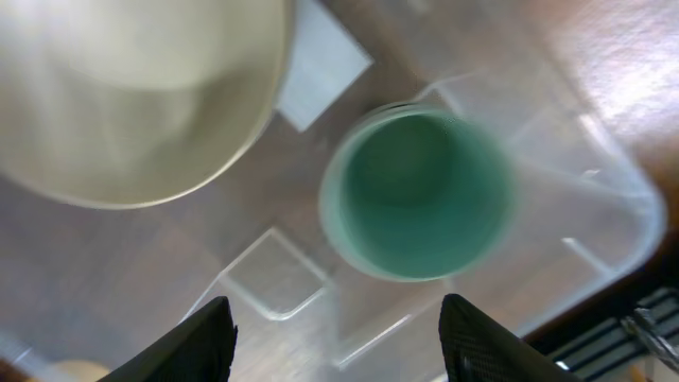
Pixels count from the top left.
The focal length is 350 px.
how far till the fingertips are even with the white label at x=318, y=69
18.8 centimeters
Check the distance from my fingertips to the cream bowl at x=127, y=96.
22.1 centimeters
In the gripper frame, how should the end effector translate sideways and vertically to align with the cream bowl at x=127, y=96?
left by 14.4 centimeters; up by 2.9 centimeters
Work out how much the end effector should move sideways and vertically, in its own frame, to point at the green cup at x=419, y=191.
right by 5.4 centimeters; down by 3.1 centimeters
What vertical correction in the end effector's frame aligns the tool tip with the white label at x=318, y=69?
up by 4.3 centimeters
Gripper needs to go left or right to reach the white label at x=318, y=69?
left
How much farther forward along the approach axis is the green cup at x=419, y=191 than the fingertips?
14.2 centimeters
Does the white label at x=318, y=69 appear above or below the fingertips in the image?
above
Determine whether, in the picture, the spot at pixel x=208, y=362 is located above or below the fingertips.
below
